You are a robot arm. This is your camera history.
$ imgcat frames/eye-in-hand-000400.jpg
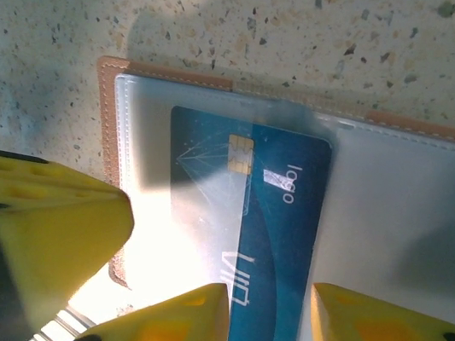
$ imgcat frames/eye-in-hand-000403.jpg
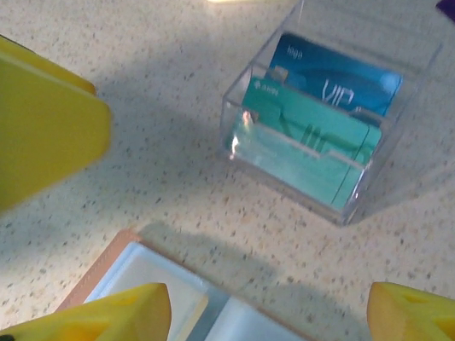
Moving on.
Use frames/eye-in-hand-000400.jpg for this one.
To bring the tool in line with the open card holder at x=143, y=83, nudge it left.
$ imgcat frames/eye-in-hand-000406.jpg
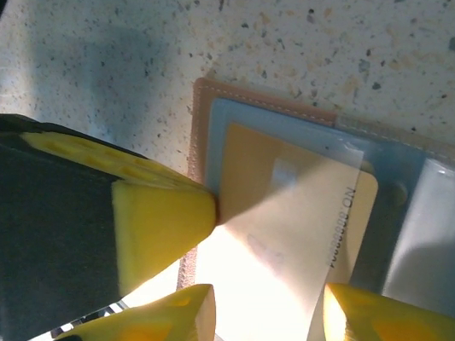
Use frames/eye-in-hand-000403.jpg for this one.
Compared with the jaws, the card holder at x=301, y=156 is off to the right.
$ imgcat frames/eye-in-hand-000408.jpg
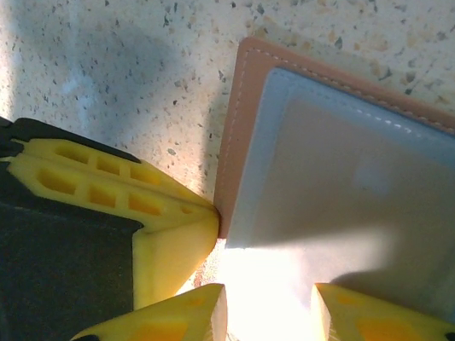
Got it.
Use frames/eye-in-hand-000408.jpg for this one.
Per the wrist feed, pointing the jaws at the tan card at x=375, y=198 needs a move up.
